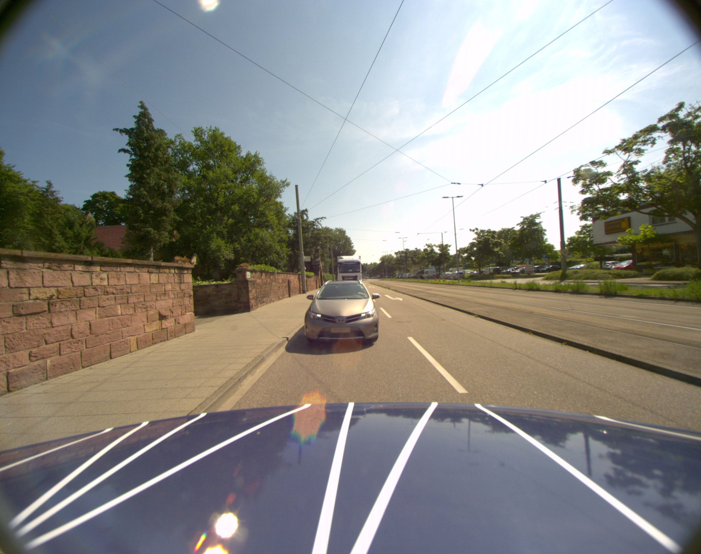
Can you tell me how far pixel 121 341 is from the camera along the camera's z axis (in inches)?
195

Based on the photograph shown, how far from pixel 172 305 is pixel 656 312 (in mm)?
14381

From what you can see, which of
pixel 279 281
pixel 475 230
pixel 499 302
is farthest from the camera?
pixel 475 230

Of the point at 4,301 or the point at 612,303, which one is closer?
the point at 4,301

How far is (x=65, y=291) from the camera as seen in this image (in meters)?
4.05

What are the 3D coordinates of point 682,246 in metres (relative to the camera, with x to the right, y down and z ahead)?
(30.54, -3.03, 22.75)

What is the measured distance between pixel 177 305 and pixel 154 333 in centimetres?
101

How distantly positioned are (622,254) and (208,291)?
88.8 meters

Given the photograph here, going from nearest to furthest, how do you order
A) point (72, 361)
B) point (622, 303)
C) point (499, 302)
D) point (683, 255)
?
point (72, 361)
point (622, 303)
point (499, 302)
point (683, 255)

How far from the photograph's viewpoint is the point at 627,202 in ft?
57.2

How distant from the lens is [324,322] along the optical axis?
5298mm

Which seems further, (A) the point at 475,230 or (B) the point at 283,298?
(A) the point at 475,230

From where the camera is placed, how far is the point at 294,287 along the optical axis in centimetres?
2102

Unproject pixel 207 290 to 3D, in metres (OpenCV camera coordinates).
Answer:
(-6.98, 0.53, 11.90)

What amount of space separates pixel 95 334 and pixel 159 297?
1663 millimetres

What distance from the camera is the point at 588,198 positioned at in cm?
1933

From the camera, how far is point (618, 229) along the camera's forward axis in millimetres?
26055

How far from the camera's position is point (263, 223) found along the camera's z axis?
3561 centimetres

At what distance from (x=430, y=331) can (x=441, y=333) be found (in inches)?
12.9

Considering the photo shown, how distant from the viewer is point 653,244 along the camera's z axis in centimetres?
2491

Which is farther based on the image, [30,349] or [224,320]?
[224,320]

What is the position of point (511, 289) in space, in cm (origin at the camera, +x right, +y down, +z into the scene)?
(1121, 68, 1729)

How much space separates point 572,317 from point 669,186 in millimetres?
17261
